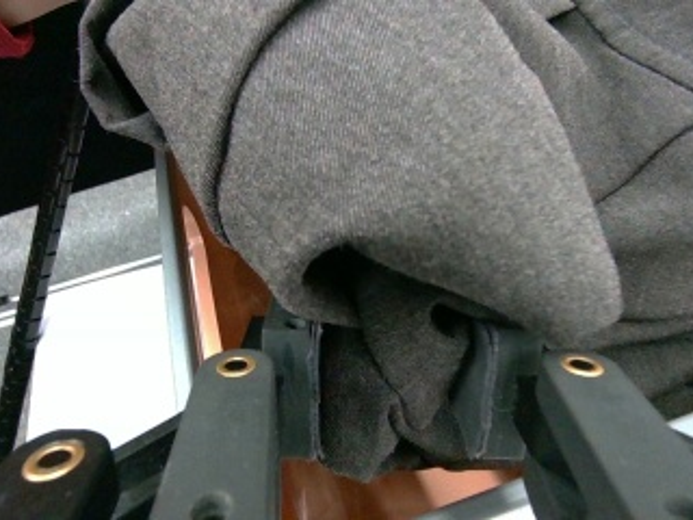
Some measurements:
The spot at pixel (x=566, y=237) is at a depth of 0.090 m.
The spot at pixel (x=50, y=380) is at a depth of 0.222 m.
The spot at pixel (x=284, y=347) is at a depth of 0.084 m.
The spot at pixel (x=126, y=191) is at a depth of 1.370 m.
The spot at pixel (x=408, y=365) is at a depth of 0.096 m.
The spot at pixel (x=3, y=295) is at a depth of 1.130 m.
